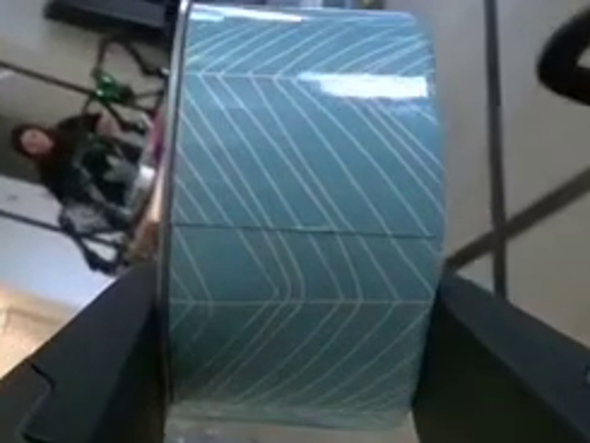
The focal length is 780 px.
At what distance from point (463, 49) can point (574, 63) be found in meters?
2.307

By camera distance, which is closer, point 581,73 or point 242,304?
point 242,304

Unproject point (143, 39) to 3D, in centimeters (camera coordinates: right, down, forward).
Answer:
(-84.1, -100.5, 419.9)

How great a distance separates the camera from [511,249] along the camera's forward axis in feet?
7.487

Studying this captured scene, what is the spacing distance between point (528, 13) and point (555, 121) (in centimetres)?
47.8

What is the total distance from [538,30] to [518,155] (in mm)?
413

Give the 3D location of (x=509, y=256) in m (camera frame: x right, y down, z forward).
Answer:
(0.591, 0.093, 2.270)

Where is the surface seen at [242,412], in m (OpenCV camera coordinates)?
(-0.007, 0.024, 0.102)

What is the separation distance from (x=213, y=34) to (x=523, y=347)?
53mm

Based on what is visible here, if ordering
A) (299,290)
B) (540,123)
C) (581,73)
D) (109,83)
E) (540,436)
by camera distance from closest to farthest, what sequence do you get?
(540,436)
(299,290)
(581,73)
(540,123)
(109,83)

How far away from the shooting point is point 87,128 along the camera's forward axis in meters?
3.933

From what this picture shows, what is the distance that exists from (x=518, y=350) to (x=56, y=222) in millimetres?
4084

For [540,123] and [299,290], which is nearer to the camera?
[299,290]

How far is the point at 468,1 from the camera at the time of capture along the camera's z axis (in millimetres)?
2966

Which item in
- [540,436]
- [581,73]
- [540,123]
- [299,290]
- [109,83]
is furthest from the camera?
[109,83]

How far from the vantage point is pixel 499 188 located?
2.420 m

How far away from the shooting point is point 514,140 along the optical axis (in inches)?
95.20

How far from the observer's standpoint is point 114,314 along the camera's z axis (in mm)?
87

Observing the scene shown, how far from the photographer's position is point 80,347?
7.7 cm

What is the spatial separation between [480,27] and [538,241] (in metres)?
0.998

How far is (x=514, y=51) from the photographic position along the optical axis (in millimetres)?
2560

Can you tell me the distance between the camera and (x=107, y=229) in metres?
3.847

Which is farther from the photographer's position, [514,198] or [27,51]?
[27,51]
